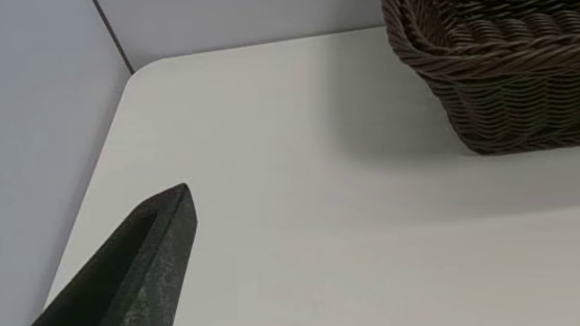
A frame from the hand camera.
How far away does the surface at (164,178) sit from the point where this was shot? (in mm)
Close to 468 millimetres.
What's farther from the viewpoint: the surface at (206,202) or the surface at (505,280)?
The surface at (206,202) is further.
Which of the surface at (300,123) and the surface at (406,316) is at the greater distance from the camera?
My answer is the surface at (300,123).
